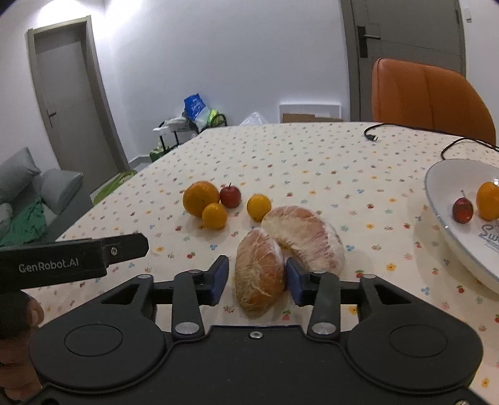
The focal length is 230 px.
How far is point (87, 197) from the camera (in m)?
1.245
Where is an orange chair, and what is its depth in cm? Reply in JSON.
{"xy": [430, 97], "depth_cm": 46.8}
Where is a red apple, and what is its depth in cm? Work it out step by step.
Position in the image: (230, 196)
Edges: (229, 184), (232, 209)
Size in the image = √((232 − 229)² + (209 − 184)²) = 25 px
True size ≈ 2.7 cm
Distance from the camera = focal length × true size / size in the image = 230 × 2.7 / 25 = 24.8 cm
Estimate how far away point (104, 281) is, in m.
0.182
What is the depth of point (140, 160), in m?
2.594
